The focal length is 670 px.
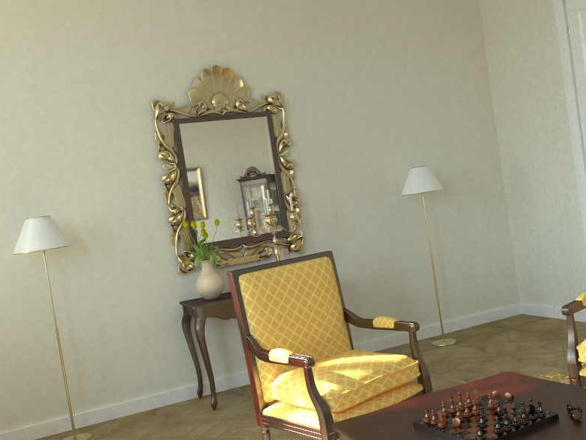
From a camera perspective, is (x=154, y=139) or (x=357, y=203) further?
(x=357, y=203)

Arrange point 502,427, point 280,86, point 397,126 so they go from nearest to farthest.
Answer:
point 502,427, point 280,86, point 397,126

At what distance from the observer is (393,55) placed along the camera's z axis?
6.05m

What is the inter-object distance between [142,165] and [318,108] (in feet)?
5.16

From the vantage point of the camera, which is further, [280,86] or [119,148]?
[280,86]

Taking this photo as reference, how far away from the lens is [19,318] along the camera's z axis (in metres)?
4.85

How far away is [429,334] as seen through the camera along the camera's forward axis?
605 cm

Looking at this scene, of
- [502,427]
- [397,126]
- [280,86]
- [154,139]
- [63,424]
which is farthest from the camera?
[397,126]

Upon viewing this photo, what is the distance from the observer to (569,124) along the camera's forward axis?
5571mm

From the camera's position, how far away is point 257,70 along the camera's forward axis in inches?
220

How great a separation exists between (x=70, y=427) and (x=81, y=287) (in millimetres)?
1018

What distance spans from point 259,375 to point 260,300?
37cm

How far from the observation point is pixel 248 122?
548 cm

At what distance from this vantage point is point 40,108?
16.3ft

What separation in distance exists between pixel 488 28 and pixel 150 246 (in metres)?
3.78

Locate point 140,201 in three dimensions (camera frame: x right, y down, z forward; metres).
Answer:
(-1.16, -0.14, 5.19)

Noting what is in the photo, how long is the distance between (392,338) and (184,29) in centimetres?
314

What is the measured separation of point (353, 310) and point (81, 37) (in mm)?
3082

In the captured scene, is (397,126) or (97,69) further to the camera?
(397,126)

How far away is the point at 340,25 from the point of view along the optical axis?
5874mm

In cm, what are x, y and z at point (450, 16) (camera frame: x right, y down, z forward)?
(149, -192, 629)

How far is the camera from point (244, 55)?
5.54 meters

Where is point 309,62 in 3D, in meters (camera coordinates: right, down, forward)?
(0.15, -1.35, 5.75)
